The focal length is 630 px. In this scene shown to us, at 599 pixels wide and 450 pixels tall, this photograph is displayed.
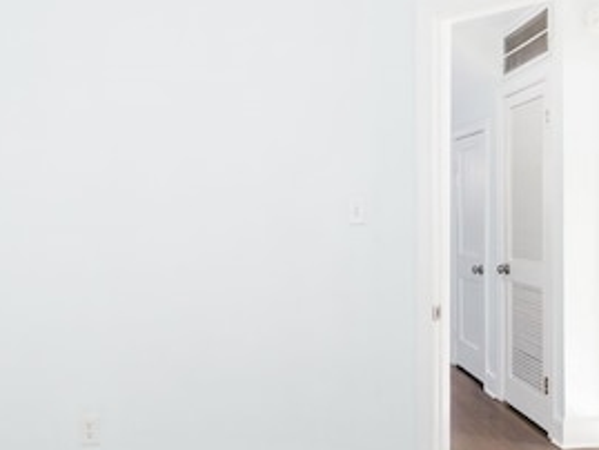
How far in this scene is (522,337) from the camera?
163 inches

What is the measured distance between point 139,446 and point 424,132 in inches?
70.4

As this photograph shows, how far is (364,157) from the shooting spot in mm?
2767

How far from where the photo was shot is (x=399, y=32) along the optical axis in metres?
2.69

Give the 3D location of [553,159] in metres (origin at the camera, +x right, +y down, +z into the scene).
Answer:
(1.43, -0.37, 3.68)

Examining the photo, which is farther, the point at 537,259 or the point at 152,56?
the point at 537,259

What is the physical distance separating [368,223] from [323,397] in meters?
0.78

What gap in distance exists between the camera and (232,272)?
2.72 m

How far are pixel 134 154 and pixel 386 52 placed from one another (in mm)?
1161

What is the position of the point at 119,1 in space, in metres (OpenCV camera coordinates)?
(-0.78, -0.96, 2.68)

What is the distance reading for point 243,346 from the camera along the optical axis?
2.73 meters

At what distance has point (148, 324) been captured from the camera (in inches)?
106

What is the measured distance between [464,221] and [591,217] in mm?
1823

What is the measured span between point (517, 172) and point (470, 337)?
5.49 feet

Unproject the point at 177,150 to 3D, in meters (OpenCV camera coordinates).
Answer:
(-0.53, -0.32, 2.69)

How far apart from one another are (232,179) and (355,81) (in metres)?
0.68

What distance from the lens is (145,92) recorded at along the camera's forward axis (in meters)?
2.68

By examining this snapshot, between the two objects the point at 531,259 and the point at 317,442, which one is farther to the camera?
the point at 531,259

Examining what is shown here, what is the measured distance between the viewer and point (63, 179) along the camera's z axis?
8.69 ft

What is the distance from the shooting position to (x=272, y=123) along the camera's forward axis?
274 centimetres
